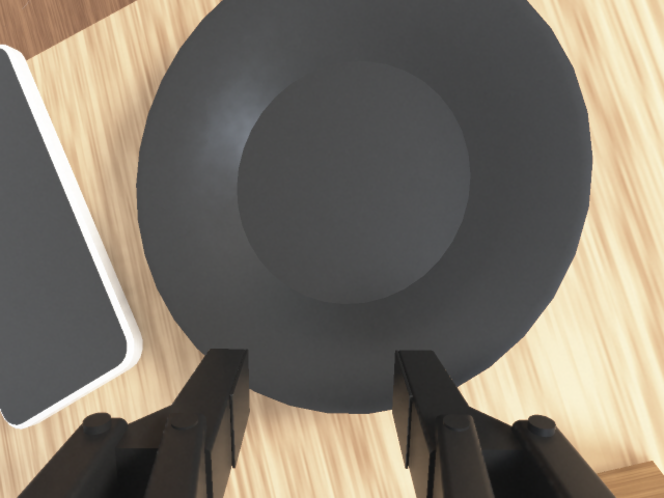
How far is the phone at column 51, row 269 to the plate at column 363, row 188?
roughly 13.6 centimeters
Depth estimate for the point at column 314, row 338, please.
roughly 17.2 centimeters
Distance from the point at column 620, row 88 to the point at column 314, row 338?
roughly 12.2 centimeters
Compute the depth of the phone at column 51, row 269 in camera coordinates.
roughly 21.3 centimeters
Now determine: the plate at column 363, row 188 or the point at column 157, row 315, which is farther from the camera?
the point at column 157, row 315
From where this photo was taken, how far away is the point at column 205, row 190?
roughly 18.9 centimeters
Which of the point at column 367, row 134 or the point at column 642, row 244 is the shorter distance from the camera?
the point at column 642, row 244
